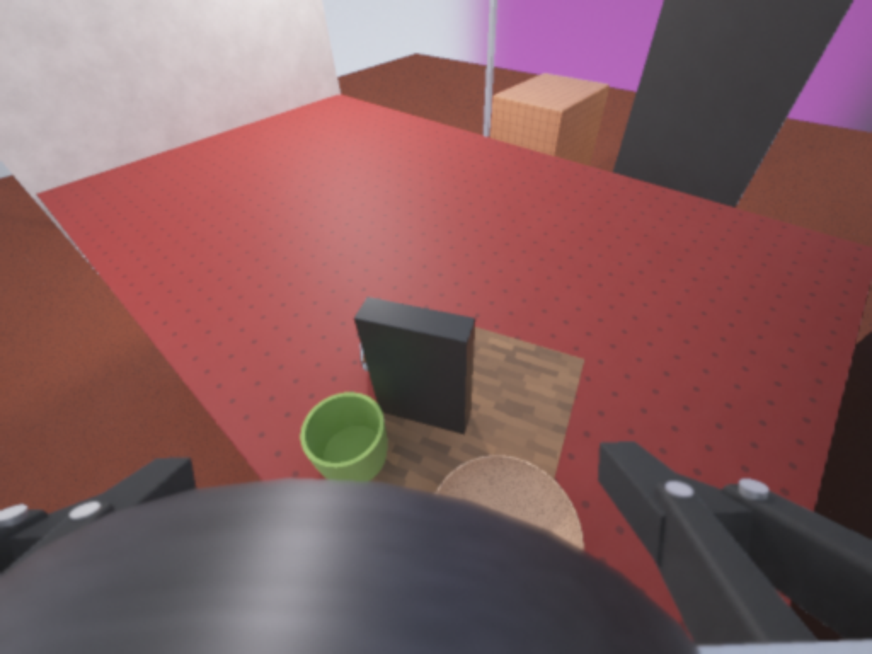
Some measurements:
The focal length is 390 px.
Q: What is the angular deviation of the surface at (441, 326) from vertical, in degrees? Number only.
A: 89
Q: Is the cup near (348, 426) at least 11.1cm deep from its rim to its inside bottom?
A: no
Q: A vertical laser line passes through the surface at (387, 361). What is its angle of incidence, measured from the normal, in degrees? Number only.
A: 90
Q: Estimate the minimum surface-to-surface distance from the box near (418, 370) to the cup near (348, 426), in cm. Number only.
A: 1.9
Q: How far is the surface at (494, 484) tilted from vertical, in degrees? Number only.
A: 57
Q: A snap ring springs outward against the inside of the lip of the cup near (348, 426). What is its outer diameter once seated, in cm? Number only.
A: 8.7
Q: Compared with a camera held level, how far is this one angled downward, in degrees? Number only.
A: 47
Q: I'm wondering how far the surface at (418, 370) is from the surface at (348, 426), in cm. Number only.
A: 15.6
